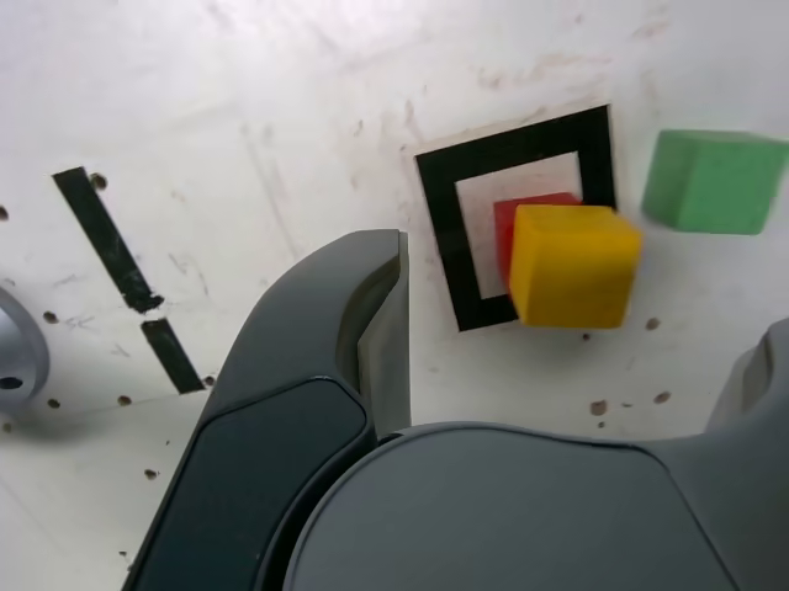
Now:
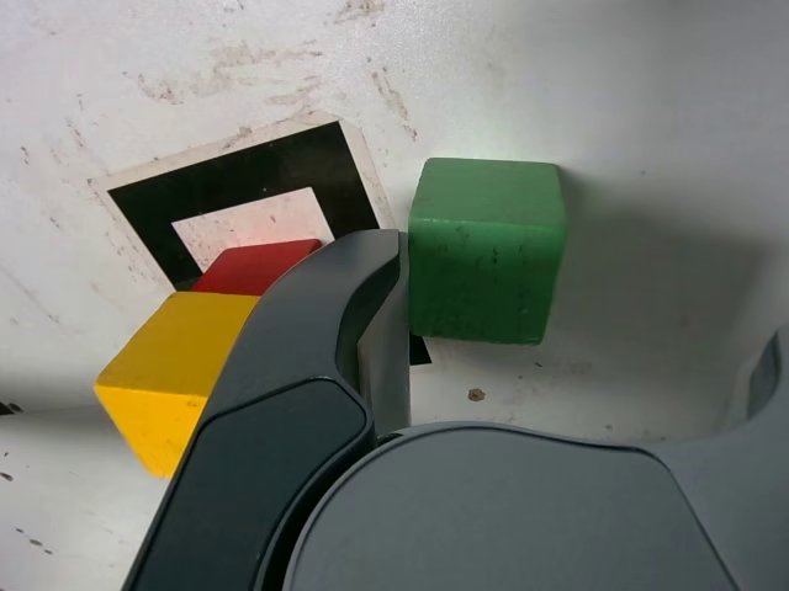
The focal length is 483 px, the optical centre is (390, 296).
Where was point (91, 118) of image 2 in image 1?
[428, 100]
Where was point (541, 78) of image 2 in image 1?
[744, 77]
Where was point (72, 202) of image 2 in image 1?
[377, 166]
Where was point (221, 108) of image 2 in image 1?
[530, 94]
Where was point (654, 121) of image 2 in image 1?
out of view
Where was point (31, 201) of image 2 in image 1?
[342, 165]
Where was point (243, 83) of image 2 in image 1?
[552, 77]
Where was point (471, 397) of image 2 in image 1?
[647, 329]
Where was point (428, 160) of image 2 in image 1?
[661, 131]
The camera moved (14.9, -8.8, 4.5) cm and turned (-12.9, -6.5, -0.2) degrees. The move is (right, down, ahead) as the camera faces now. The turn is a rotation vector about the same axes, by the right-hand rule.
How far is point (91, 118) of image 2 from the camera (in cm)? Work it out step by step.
In image 1: (428, 100)
Lens distortion: small
Without the rotation = (428, 100) rotated by (12.9, 6.5, 0.2) degrees = (494, -47)
Shift in x = 494 - 91 = 403 px
Pixels from centre = 494 - 390 = 104 px
Depth = (focal length * move right - pixels from centre * move ahead) / shift = (483 * 14.9 - 104 * 4.5) / 403 = (7196.7 - 468) / 403 = 6728.7 / 403 = 16.7 cm
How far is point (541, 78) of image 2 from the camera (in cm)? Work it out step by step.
In image 1: (744, 77)
Lens distortion: small
Without the rotation = (744, 77) rotated by (12.9, 6.5, 0.2) degrees = (905, -105)
Shift in x = 905 - 541 = 364 px
Pixels from centre = 905 - 390 = 515 px
Depth = (focal length * move right - pixels from centre * move ahead) / shift = (483 * 14.9 - 515 * 4.5) / 364 = (7196.7 - 2317.5) / 364 = 4879.2 / 364 = 13.4 cm
